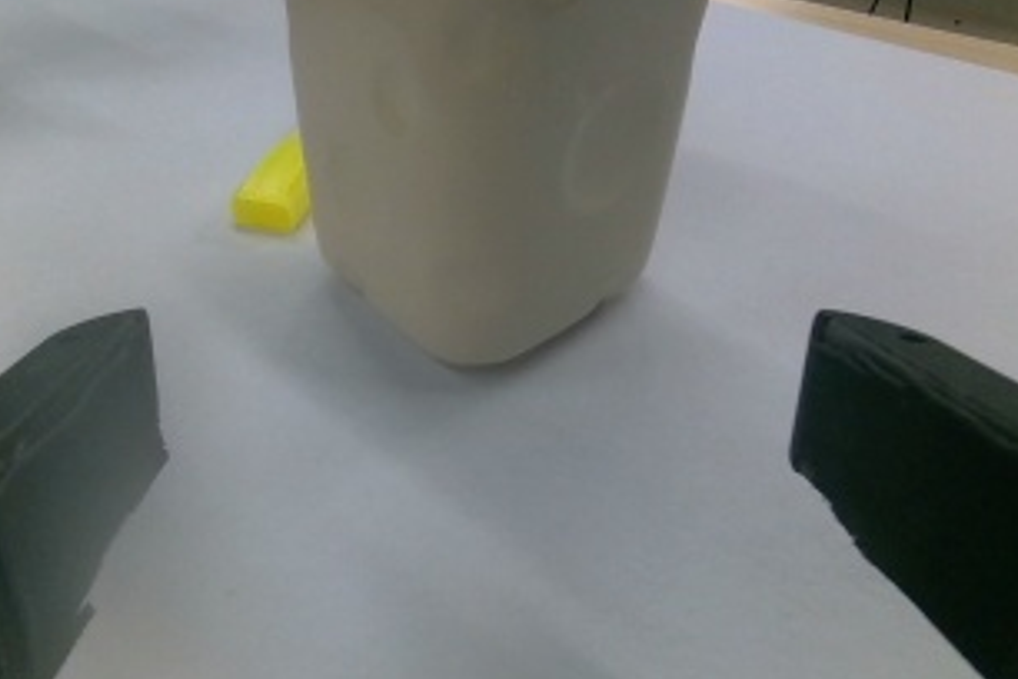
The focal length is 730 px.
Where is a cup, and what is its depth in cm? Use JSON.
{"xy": [494, 11], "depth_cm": 12.7}
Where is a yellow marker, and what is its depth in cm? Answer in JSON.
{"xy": [274, 201], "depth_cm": 24.0}
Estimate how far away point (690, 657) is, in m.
0.134
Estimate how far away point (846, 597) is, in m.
0.141
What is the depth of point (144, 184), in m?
0.275
